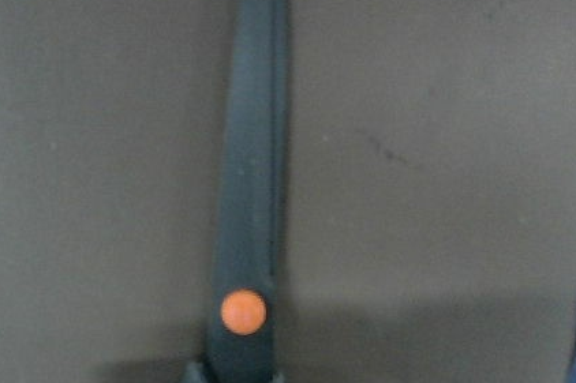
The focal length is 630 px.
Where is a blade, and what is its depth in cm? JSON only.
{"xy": [246, 252], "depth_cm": 15.1}
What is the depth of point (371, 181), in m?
0.149
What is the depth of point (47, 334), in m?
0.159
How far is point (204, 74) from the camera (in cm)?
14.5
